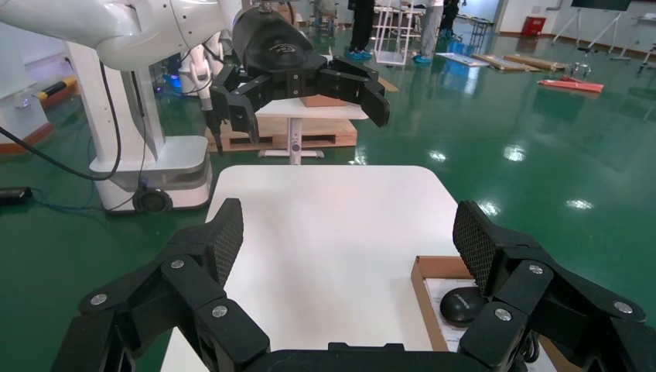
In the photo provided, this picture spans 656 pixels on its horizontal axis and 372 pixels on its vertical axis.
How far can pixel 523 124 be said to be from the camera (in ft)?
10.529

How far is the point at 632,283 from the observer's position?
5.406 ft

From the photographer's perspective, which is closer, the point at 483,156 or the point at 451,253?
the point at 451,253

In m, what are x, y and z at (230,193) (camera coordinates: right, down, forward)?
(-0.243, 0.009, 0.829)

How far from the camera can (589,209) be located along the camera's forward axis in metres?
2.128

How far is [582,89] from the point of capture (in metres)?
4.098

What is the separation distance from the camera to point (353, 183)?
2.798 ft

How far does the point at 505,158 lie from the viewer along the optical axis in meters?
2.668

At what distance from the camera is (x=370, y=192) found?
0.816m

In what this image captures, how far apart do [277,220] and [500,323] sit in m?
0.679

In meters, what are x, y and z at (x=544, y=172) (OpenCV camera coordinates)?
(1.599, -0.128, 2.490)

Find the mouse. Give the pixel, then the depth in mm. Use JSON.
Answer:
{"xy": [462, 304], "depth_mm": 522}

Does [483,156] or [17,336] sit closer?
[17,336]

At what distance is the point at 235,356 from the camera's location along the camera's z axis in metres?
0.069

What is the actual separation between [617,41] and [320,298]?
303.22 inches

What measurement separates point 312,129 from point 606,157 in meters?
2.364

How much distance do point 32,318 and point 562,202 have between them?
9.470 ft

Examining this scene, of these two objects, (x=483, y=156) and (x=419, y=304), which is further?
(x=483, y=156)

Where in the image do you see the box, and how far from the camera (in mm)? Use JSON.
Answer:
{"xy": [430, 267], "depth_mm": 573}
